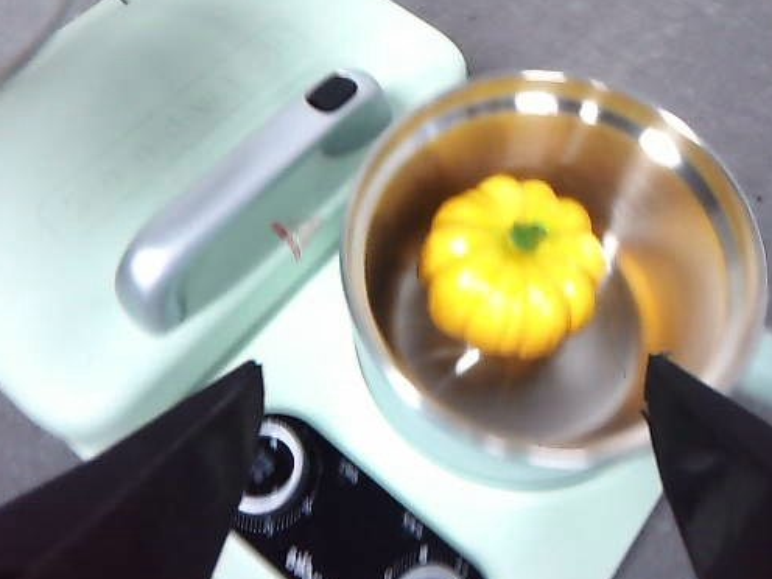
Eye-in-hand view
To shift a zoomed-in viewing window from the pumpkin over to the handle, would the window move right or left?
Left

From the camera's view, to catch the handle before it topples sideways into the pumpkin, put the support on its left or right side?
Right

